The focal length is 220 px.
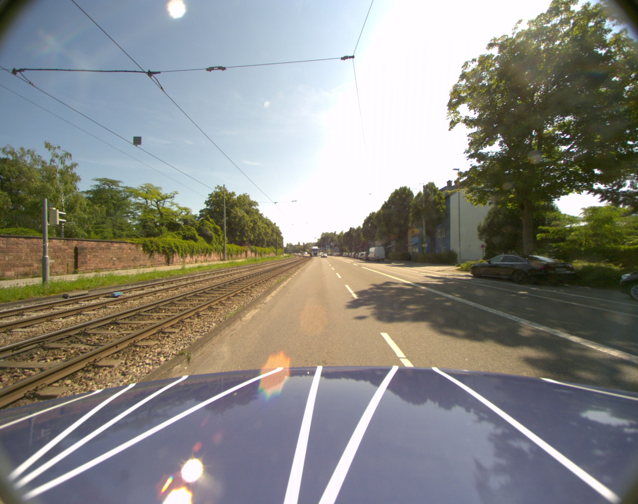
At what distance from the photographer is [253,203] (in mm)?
61610

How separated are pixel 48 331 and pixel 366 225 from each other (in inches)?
2388

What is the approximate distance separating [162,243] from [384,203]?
35939 millimetres

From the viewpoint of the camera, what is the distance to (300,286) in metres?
10.9

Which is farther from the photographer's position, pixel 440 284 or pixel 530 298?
pixel 440 284

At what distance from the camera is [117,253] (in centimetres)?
1589

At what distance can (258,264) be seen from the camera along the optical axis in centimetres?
2983

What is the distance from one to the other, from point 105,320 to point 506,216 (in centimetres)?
2582

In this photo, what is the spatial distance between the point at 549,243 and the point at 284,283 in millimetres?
20557

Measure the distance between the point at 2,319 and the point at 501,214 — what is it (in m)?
28.5

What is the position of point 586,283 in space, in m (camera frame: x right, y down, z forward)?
(11.94, 1.30, 10.03)

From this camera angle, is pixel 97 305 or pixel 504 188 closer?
pixel 97 305

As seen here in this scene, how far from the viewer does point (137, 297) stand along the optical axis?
8.54 m

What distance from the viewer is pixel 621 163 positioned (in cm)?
1103

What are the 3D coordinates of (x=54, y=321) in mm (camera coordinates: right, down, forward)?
(-6282, 1575, 5297)

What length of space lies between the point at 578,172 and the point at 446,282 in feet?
39.1

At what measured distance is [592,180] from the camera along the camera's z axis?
1177 cm

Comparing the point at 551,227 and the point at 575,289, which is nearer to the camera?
the point at 575,289

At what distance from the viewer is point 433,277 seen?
14.0 meters

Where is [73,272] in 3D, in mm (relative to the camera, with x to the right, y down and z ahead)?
(-14418, 1060, 13100)

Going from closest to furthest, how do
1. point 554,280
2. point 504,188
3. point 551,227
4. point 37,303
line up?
point 37,303 → point 554,280 → point 504,188 → point 551,227

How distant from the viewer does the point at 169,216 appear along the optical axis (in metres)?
38.4

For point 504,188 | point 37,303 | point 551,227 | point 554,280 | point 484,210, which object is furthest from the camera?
point 484,210
